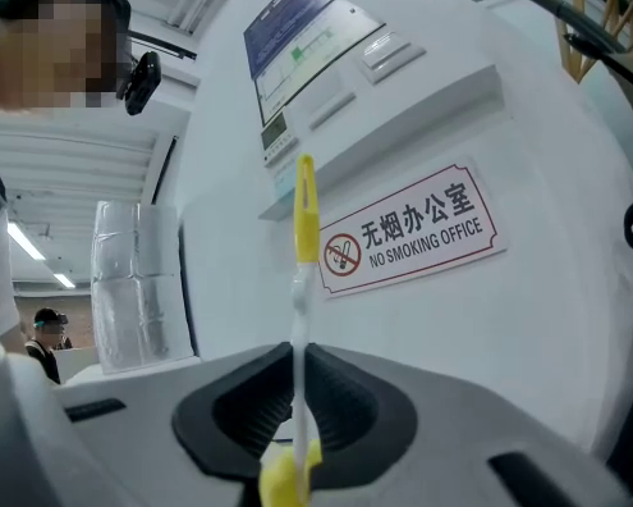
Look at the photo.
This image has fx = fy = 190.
Let me know the depth of the spot at pixel (164, 338). Measure in centimetres. Roughly is fine. Answer: Approx. 57 cm
How far does the camera sit from the spot at pixel (308, 213)? Measure in centimetres. Roughly is fine. Answer: Approx. 13 cm
How far away does the spot at pixel (343, 242) sit from the point where this was shot? Measure in centimetres. Roughly is fine. Answer: Approx. 30 cm
Could you estimate how far the spot at pixel (375, 274) is from the camera? Measure in centimetres. Roughly is fine. Answer: Approx. 26 cm
From the camera's viewpoint, is the spot at pixel (367, 123) closer in than the spot at pixel (333, 336)? Answer: Yes
Camera distance of the spot at pixel (367, 192)? Measure in centimetres. Roughly is fine. Answer: Approx. 27 cm
How far is it from the spot at pixel (367, 192) over to the spot at pixel (333, 336)? Measure in centimetres. Roughly is fine. Answer: Approx. 23 cm
